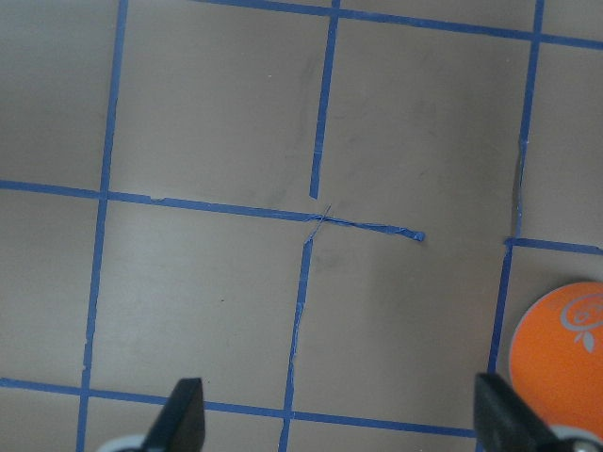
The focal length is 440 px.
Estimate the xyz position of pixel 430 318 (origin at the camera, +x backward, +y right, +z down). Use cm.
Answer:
(-52.3, 15.2, 10.9)

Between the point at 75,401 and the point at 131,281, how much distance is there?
0.163 m

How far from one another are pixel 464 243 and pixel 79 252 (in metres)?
0.455

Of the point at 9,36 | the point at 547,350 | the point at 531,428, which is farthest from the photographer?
the point at 9,36

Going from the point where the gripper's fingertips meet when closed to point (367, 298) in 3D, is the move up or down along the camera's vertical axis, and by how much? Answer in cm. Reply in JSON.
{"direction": "down", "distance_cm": 2.7}

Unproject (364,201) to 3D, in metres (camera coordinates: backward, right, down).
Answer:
(-0.515, 0.072, -0.031)

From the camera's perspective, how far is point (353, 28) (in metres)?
0.504

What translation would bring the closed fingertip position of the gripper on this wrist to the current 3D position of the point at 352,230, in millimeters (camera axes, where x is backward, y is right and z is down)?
(-357, 47, -55)

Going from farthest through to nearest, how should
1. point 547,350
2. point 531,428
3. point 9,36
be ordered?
point 9,36
point 547,350
point 531,428

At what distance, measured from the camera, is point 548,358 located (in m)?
0.444

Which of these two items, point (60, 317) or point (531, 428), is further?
point (60, 317)

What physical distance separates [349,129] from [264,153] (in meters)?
0.103

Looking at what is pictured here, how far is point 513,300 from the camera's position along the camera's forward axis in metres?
0.522

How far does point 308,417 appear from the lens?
0.529m

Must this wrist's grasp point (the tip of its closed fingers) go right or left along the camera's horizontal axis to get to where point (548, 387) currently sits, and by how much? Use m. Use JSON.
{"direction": "right", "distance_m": 0.232}

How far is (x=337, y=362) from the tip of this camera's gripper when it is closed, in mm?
380

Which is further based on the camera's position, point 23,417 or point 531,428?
point 23,417

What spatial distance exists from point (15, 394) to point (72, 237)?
0.669 feet

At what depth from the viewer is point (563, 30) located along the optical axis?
19.92 inches

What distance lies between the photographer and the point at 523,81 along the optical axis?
50.9 cm

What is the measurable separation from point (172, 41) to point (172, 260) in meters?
0.254

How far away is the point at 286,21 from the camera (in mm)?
503

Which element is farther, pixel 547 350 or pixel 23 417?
pixel 23 417

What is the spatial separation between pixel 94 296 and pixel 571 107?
60.5 centimetres

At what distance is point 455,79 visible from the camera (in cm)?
50.8

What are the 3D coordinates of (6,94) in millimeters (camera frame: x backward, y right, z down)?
(-506, -345, -155)

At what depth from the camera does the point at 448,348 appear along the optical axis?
1.723 feet
